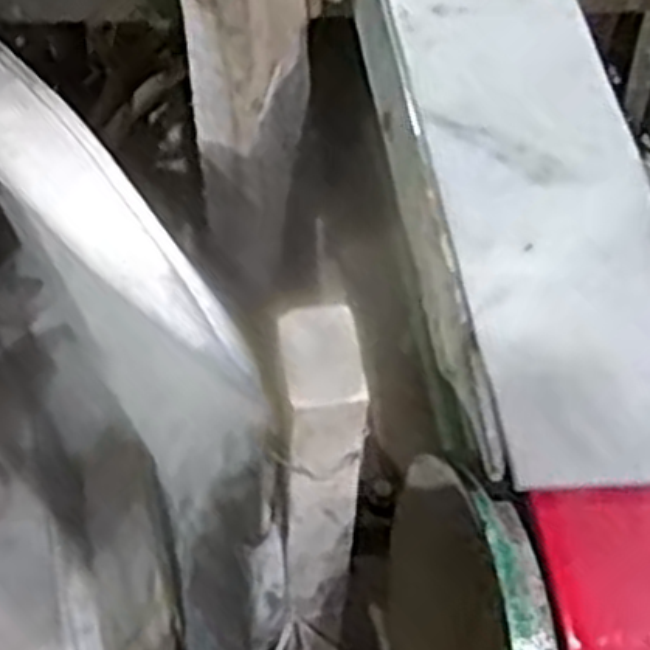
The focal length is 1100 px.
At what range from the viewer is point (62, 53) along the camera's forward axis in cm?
116.1

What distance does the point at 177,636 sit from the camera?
1114 mm

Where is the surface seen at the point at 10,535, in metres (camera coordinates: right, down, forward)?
(-0.387, 0.260, 1.316)

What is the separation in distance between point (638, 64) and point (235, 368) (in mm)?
1152

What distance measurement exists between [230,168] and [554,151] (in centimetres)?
33.4

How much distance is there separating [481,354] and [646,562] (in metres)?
0.150

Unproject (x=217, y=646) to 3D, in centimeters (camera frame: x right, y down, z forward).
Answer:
(-10.4, 30.6, 104.8)

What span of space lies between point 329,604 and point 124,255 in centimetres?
32.1

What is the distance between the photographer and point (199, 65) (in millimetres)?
985

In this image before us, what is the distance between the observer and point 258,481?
0.808 m

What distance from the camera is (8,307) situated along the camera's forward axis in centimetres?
142.1

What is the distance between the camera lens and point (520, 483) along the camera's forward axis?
2.155 ft

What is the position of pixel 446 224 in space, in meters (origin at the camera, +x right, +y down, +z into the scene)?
(0.078, -0.067, 0.751)

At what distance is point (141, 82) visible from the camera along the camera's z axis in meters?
1.580

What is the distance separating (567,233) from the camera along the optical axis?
2.510 ft

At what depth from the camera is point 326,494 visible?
0.769m
